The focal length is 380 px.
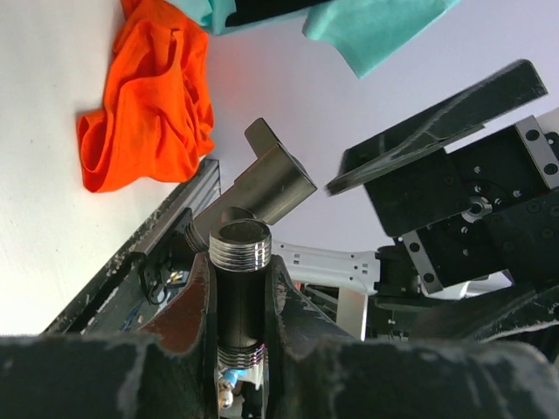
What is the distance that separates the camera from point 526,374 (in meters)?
0.034

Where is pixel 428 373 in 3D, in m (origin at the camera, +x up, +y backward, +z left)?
(-0.013, -0.031, -0.012)

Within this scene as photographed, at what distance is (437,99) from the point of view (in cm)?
74.0

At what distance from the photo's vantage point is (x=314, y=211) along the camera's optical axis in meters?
0.903

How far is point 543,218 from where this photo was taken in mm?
203

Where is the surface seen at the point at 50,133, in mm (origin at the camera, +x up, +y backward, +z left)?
(70, -332, 212)

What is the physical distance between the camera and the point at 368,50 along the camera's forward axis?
1.772 feet

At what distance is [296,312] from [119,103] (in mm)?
413

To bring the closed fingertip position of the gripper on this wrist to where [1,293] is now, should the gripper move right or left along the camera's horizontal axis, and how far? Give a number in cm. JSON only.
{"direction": "left", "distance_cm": 21.4}

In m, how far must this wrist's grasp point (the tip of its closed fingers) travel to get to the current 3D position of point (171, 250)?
0.482

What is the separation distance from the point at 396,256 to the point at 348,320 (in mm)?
726

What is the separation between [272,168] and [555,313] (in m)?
0.146

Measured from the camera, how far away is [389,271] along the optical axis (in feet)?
1.904

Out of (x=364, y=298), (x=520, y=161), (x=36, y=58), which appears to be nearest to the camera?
(x=520, y=161)

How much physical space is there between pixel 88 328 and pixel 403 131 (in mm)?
394

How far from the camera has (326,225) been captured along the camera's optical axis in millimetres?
918

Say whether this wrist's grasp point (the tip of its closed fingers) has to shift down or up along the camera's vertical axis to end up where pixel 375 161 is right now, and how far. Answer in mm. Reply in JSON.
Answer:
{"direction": "up", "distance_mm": 41}

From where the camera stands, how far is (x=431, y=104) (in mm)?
744

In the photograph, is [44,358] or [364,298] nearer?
[44,358]

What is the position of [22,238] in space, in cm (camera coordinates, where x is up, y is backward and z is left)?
(-2.5, -30.8, 22.3)

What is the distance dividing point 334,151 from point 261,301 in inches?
29.59

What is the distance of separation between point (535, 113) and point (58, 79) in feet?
2.564

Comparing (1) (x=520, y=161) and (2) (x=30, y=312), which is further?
(2) (x=30, y=312)

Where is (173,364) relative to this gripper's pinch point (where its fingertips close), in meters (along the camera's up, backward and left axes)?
(0.002, 0.109, -0.003)

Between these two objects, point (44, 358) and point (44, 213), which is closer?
point (44, 358)

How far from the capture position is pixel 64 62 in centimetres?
34.2

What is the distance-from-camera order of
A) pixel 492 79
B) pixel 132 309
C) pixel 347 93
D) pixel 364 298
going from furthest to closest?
pixel 364 298
pixel 347 93
pixel 132 309
pixel 492 79
